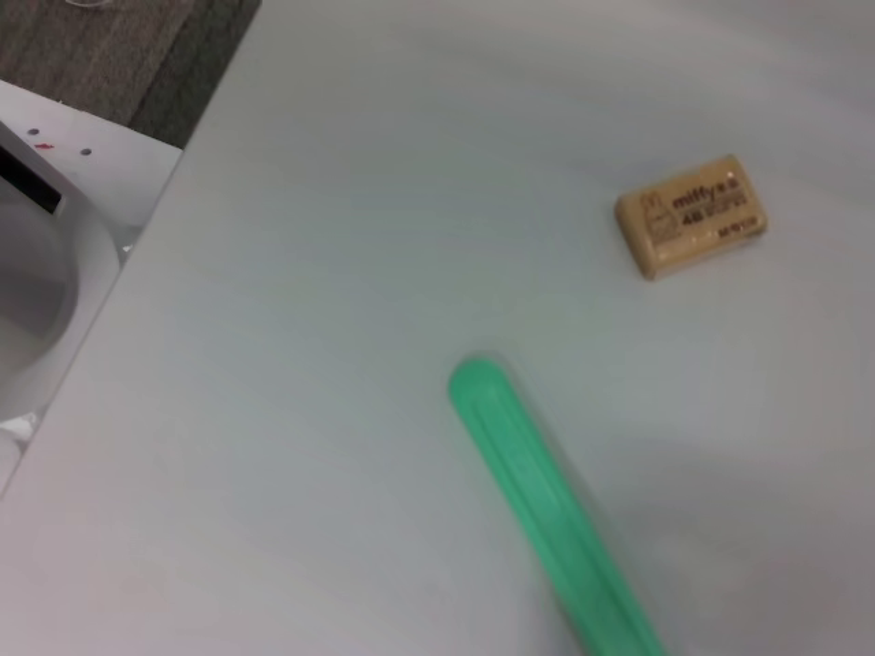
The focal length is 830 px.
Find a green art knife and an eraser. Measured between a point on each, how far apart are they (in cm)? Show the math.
Green art knife: pixel (547, 507), depth: about 19.8 cm
Eraser: pixel (687, 213), depth: about 20.9 cm
Gap across the image: about 8.0 cm
Depth gap = 20.9 - 19.8 = 1.1 cm
Distance = sqrt(gap across the image^2 + depth gap^2) = sqrt(8.0^2 + 1.1^2) = 8.1 cm
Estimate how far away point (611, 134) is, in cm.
22.8
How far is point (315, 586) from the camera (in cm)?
20.2
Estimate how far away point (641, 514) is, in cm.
20.3
